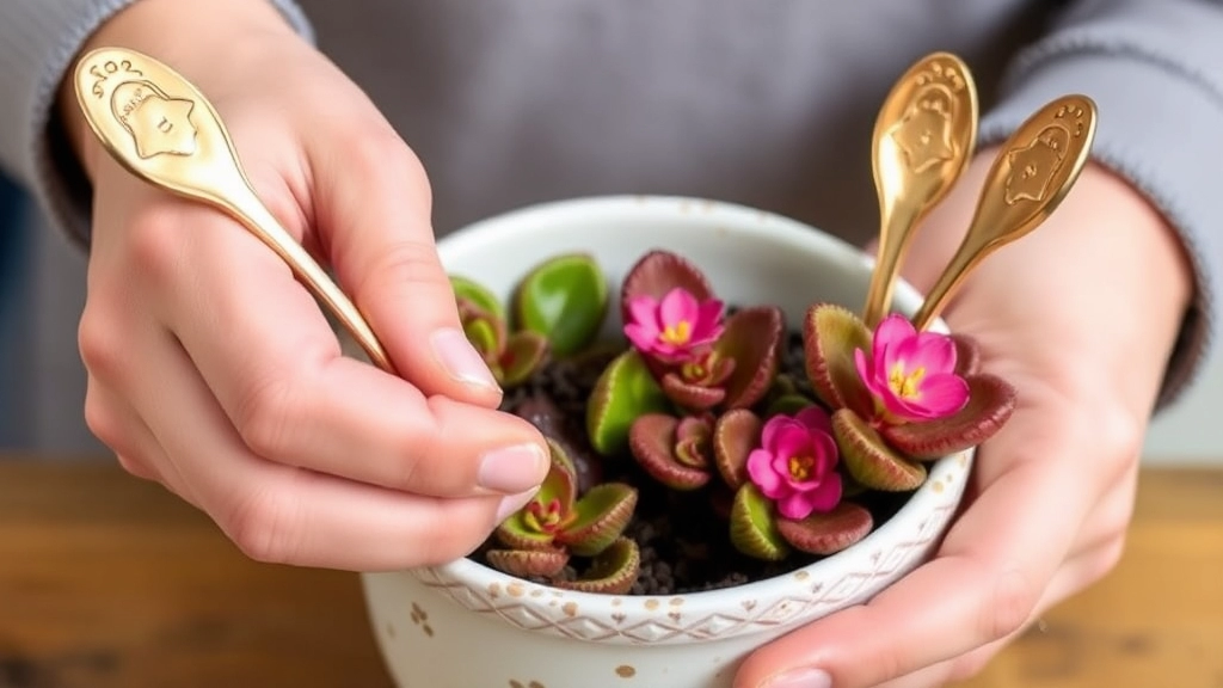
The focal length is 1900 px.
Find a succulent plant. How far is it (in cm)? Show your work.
Position in the image: (899, 394)
Opposite edges: (804, 345), (987, 438)
Size in the image = √((987 - 804)² + (438 - 345)²) = 205 px
Actual size ≈ 4.8 cm
Distance = focal length × actual size / size in the image = 1900 × 4.8 / 205 = 44.5 cm
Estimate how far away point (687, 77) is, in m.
0.642
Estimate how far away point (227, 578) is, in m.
0.568
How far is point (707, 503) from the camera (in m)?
0.466
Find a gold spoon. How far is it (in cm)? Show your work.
Position in the image: (194, 160)
Opposite edges: (86, 55), (392, 366)
Size in the image = √((392 - 86)² + (366 - 55)²) = 436 px
Actual size ≈ 9.5 cm
Distance = focal length × actual size / size in the image = 1900 × 9.5 / 436 = 41.4 cm
